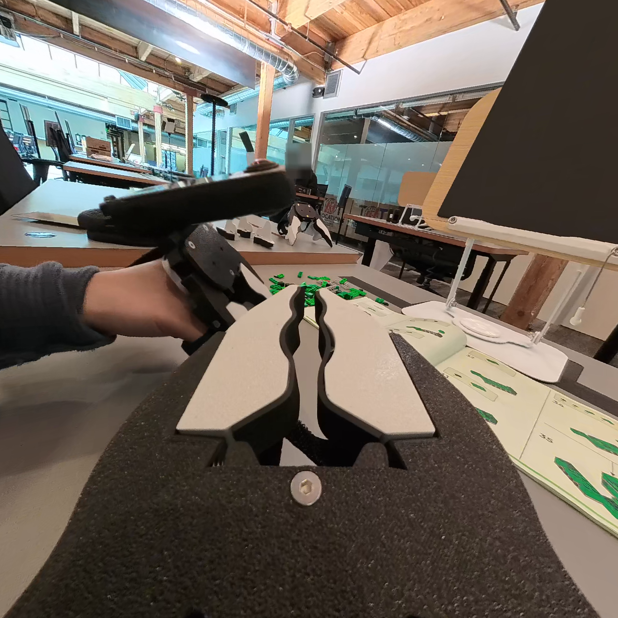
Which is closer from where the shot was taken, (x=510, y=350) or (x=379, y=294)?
(x=510, y=350)

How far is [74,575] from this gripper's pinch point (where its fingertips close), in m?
0.121

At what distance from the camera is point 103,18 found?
3383 mm

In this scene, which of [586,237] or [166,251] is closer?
[166,251]

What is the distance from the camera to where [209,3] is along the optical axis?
11.387 feet

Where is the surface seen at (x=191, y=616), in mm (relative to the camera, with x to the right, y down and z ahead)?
(-16, 43, 36)

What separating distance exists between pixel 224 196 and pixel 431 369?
0.155 metres

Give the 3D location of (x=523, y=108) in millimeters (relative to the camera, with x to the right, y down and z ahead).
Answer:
(320, -298, 386)

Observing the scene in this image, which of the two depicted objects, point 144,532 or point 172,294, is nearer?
point 144,532

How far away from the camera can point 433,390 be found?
0.242 ft

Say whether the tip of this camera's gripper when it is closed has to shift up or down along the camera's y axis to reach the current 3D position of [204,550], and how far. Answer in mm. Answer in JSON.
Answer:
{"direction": "down", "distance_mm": 48}

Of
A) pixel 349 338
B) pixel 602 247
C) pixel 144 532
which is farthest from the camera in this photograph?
pixel 602 247

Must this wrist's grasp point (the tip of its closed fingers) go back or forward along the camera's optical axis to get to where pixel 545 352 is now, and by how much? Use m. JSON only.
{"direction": "forward", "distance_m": 0.264}

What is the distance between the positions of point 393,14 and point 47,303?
577.7 cm

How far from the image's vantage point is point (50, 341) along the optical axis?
17.5cm

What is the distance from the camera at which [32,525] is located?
122 millimetres

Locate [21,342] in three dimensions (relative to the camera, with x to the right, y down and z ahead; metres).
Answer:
(-0.186, 0.022, 0.167)

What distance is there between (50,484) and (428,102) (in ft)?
16.760

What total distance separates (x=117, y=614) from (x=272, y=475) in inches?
1.05

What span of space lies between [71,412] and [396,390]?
0.720ft

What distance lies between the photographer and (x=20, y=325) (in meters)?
0.163

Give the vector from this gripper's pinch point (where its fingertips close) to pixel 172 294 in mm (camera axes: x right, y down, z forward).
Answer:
(-103, -2, 51)

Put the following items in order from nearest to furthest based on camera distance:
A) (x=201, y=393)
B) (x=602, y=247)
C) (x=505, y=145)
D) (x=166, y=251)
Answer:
(x=201, y=393) < (x=166, y=251) < (x=602, y=247) < (x=505, y=145)

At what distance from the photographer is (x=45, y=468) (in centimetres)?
14.4

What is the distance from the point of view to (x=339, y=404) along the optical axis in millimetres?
70

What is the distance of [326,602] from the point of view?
0.122 ft

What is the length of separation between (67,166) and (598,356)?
134.66 inches
